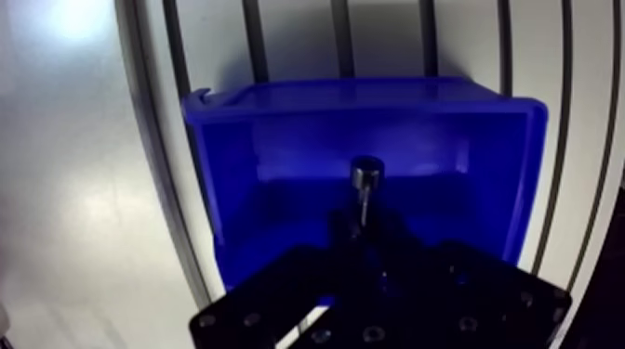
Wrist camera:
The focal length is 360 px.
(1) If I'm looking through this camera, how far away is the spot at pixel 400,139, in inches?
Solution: It's roughly 8.1 in from the lens.
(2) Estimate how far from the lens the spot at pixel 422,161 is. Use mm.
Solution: Maybe 211 mm.
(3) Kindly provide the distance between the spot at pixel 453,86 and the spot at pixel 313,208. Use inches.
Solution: Just about 4.4 in.
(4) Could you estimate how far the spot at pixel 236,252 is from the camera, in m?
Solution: 0.202 m or so.
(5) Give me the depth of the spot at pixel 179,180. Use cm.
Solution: Its depth is about 23.7 cm.
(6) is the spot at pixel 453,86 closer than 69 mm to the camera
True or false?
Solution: False.
